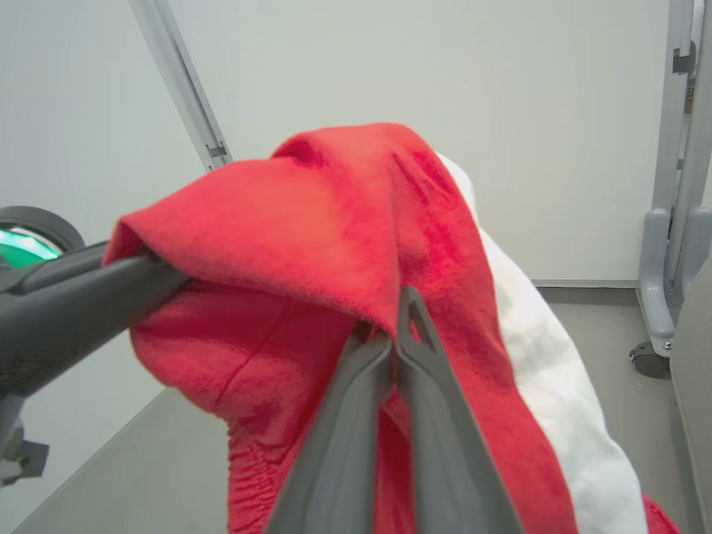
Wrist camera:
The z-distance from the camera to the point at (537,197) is 71.4 cm.
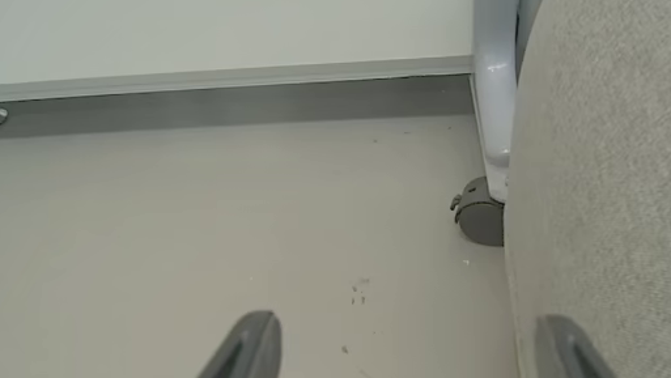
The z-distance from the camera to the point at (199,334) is 53.9 cm.
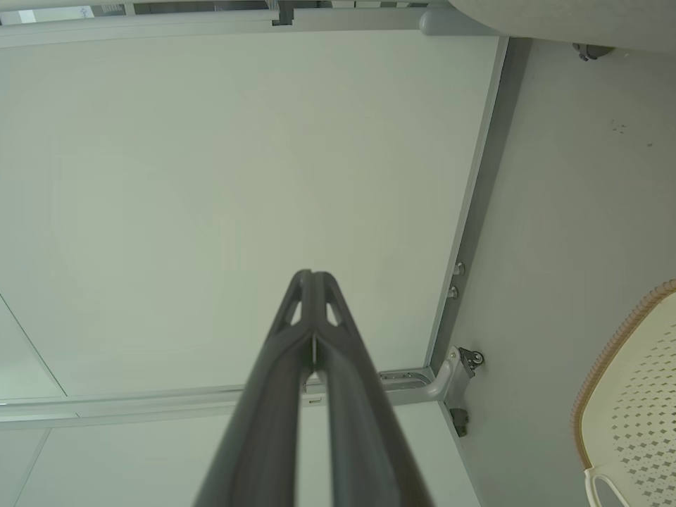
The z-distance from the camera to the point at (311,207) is 80.1 cm.
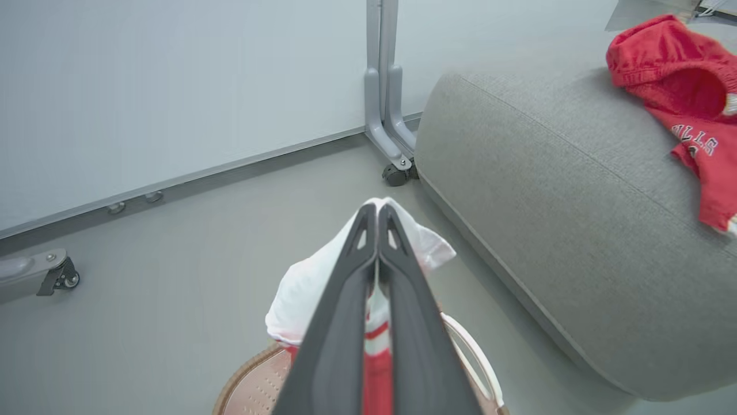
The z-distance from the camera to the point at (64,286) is 52.4 cm.
